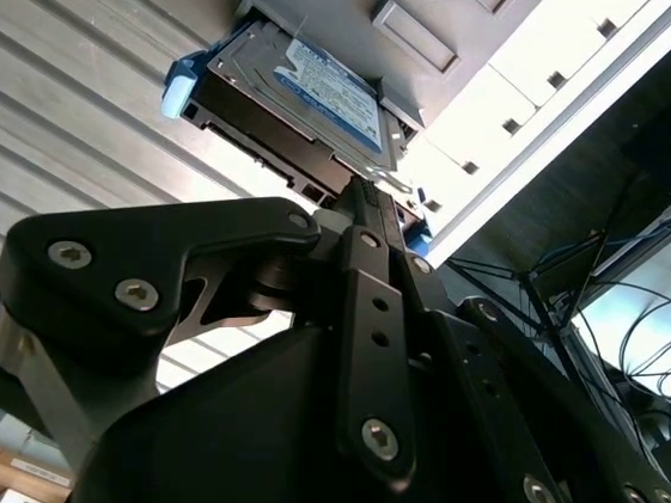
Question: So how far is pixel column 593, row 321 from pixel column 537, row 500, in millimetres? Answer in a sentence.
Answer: The segment joining pixel column 593, row 321 and pixel column 537, row 500 has a length of 1408 millimetres.

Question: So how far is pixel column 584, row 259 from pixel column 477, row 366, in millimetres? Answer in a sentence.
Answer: The segment joining pixel column 584, row 259 and pixel column 477, row 366 has a length of 1329 millimetres.

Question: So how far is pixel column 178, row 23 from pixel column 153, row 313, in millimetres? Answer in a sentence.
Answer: The segment joining pixel column 178, row 23 and pixel column 153, row 313 has a length of 279 millimetres.

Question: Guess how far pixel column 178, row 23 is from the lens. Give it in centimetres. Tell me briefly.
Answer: Pixel column 178, row 23 sits 29.2 centimetres from the camera.

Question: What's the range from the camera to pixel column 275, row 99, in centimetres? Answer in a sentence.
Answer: Relative to the camera, pixel column 275, row 99 sits at a depth of 17.4 centimetres.

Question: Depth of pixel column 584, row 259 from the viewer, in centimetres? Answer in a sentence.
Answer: Pixel column 584, row 259 appears at a camera distance of 125.4 centimetres.

